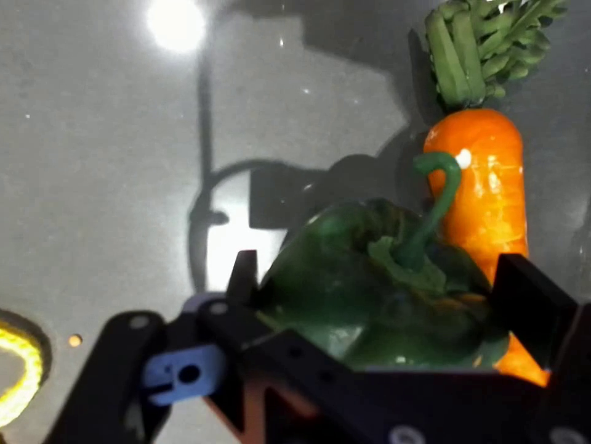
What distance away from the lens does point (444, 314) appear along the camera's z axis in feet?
0.44

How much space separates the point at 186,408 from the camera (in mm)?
251

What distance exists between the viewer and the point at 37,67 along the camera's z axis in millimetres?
227

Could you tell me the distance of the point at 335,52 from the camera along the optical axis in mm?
224

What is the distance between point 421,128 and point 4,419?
0.878 feet

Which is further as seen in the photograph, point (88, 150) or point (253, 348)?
point (88, 150)

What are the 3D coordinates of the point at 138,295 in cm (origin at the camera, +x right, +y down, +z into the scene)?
(-8.4, 4.0, 24.3)

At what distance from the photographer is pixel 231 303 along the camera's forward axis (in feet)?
0.40

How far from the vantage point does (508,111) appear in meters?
0.23

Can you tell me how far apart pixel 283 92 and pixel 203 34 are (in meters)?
0.05

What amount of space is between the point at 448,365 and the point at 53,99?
220 mm

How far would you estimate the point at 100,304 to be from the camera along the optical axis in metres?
0.24

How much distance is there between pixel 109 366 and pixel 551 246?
221 mm

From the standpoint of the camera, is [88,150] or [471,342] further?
[88,150]

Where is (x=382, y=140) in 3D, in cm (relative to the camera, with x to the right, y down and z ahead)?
(4.4, -4.1, 22.9)

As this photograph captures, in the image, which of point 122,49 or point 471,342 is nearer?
point 471,342

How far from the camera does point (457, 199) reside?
19.3 cm
